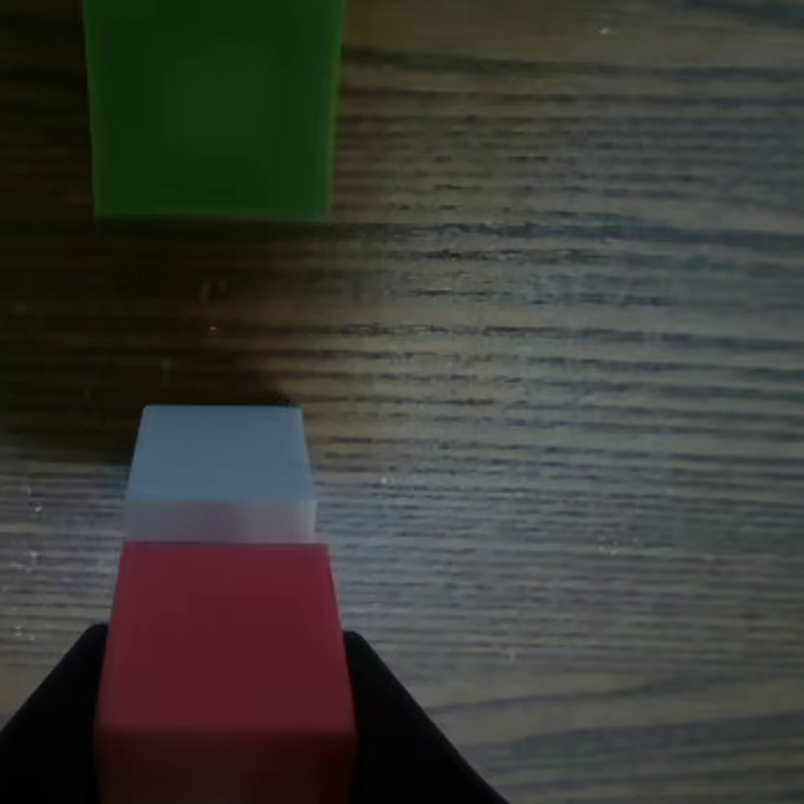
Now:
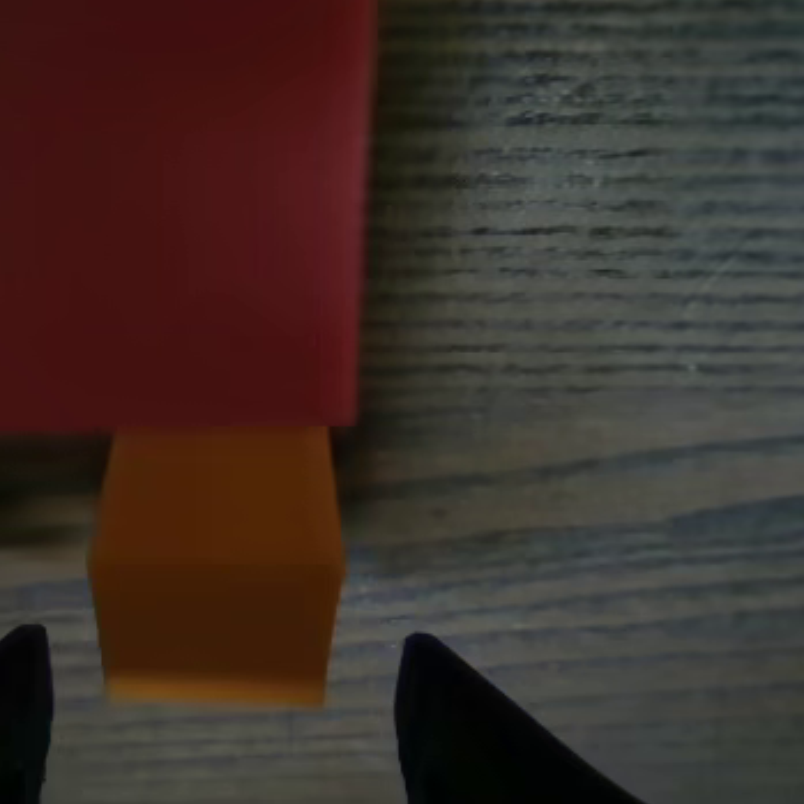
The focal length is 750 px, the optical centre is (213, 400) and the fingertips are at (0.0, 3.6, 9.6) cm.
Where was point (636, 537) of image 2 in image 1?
[493, 753]
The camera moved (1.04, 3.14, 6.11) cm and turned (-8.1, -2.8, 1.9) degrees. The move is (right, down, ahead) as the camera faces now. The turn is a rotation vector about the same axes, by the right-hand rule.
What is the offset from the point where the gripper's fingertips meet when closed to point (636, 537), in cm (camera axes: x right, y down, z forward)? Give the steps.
Same point in image 1: (493, 753)
Lens distortion: small
Without the rotation = (493, 753) rotated by (8.1, 2.8, -1.9) degrees = (529, 627)
Disparity in x = 529 − 636 = -107 px
Pixels from centre = 529 − 213 = 316 px
Depth = (focal length × move right − pixels from centre × move ahead) ÷ disparity = (750 × 1.04 − 316 × 6.11) ÷ (-107) = (780 − 1930.76) ÷ (-107) = -1150.76 ÷ (-107) = 10.8 cm
Right of the camera = (x − centre x) × depth ÷ focal length = (636 − 213) × 10.8 ÷ 750 = 6.1 cm
Down from the camera = (y − centre y) × depth ÷ focal length = (537 − 400) × 10.8 ÷ 750 = 2.0 cm
From the fingertips = (right, down, depth) − fingertips = (6.1, 2.0, 10.8) − (0.0, 3.6, 9.6) = (6.1, -1.6, 1.2) cm
Between the fingers? no
